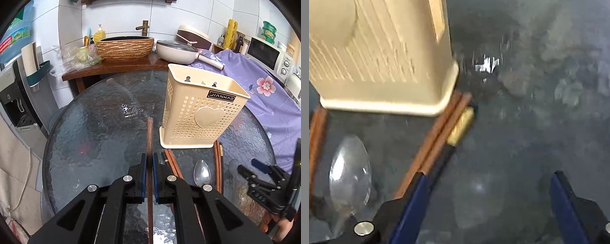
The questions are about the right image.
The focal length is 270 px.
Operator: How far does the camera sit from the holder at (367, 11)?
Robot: 149 mm.
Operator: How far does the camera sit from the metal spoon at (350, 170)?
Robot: 166 mm.
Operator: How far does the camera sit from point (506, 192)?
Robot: 164 mm.
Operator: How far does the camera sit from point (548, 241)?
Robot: 139 mm.
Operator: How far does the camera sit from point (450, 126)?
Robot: 194 mm.
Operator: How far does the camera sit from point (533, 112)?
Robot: 200 mm.
